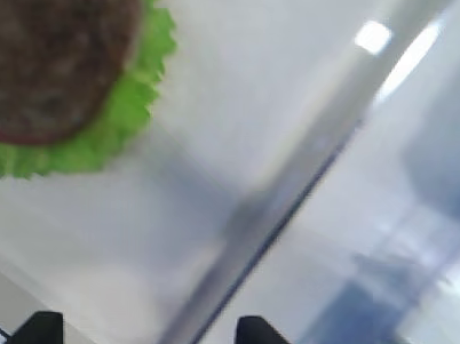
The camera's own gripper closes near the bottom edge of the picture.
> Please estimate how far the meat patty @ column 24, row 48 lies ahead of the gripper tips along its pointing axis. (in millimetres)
Roughly 110 millimetres.
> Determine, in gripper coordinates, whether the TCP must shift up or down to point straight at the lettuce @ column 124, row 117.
The gripper should go up.
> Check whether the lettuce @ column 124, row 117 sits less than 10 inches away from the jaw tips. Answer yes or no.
yes
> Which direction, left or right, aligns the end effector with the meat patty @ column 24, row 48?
Should be left.
